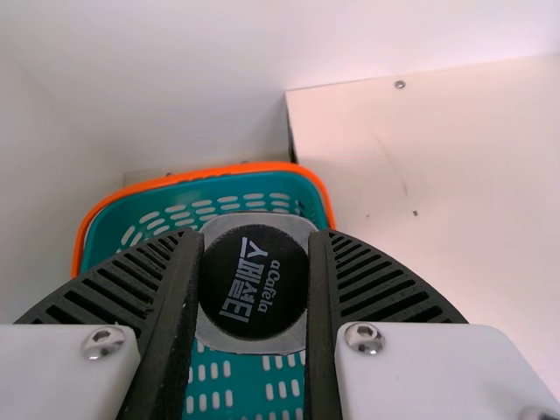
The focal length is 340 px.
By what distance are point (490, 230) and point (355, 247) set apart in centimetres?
37.1

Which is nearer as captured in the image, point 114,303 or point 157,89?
point 114,303

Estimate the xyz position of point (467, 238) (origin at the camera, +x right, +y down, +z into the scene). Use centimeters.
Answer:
(22.2, 4.0, 40.1)

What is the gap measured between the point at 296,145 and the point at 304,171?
9.1cm

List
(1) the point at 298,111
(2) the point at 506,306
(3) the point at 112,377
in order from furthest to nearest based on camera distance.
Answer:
1. (1) the point at 298,111
2. (2) the point at 506,306
3. (3) the point at 112,377

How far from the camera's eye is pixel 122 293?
8.7 cm

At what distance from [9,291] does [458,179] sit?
56.5 centimetres

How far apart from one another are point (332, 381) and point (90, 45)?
47.6cm

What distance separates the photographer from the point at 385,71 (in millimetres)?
503

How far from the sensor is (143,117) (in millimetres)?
523

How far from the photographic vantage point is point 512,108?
476mm

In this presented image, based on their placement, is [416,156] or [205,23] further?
[416,156]

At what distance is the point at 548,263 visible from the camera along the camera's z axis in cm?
38.3

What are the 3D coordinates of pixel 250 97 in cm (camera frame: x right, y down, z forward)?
(-4.4, -16.2, 51.6)

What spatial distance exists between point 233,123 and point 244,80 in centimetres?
9.1

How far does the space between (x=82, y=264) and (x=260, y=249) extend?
1.051 ft

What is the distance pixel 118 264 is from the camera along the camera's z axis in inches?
3.88

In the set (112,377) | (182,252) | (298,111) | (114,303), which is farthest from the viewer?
(298,111)

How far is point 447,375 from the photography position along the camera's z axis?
0.060 m

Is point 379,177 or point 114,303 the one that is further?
point 379,177

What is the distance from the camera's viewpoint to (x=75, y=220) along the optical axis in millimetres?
498

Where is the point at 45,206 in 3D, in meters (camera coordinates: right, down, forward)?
(-0.310, 0.002, 0.447)

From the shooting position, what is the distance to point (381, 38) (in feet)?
1.491
